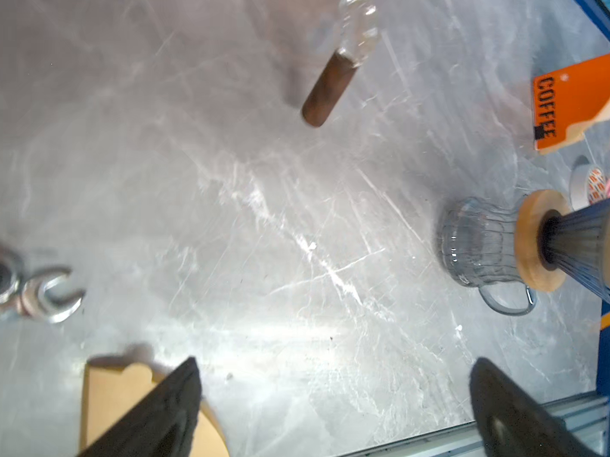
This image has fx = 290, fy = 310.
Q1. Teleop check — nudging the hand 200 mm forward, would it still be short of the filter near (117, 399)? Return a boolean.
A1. false

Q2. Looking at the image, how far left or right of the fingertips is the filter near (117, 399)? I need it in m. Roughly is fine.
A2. 0.15 m left

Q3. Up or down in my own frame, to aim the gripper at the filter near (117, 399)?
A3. down

